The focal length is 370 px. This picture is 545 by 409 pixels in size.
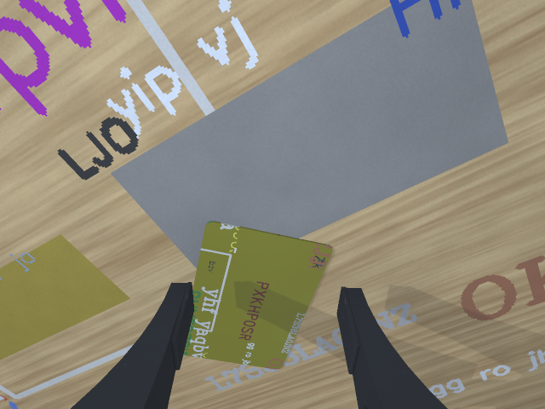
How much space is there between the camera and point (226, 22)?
0.365 feet

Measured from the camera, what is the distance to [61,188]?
0.141 metres

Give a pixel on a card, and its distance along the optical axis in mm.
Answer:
(252, 294), 169 mm

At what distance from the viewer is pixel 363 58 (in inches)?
4.60

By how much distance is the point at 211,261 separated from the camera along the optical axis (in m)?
0.159

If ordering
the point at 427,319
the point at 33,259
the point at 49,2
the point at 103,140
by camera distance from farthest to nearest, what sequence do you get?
1. the point at 427,319
2. the point at 33,259
3. the point at 103,140
4. the point at 49,2

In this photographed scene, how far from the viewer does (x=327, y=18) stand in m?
0.111

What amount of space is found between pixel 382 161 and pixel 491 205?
0.163 ft

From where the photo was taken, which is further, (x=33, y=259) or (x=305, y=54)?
(x=33, y=259)

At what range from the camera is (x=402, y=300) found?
0.173 meters

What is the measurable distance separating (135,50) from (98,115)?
1.04 inches

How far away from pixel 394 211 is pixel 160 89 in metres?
0.097

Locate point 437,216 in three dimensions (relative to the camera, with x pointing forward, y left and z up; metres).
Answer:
(0.148, -0.066, -0.005)

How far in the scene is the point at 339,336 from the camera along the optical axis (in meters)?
0.186

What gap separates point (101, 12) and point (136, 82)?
2.1 cm

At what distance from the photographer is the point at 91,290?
0.553 ft

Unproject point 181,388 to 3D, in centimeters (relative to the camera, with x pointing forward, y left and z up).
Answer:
(20.9, 5.1, -10.4)

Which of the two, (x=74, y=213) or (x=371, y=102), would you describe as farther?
(x=74, y=213)
